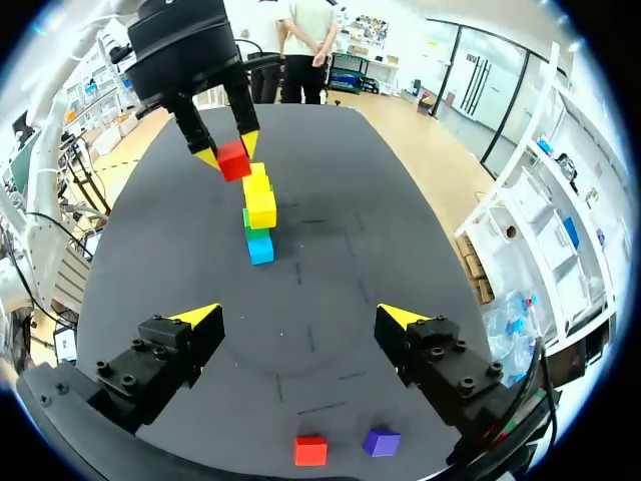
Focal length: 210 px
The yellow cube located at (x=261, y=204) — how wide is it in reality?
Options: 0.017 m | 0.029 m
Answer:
0.029 m
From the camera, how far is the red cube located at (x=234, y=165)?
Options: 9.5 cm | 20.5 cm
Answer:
20.5 cm
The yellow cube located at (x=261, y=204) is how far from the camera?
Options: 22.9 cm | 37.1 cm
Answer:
22.9 cm
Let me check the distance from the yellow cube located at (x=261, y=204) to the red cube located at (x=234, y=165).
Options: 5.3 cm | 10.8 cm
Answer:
5.3 cm
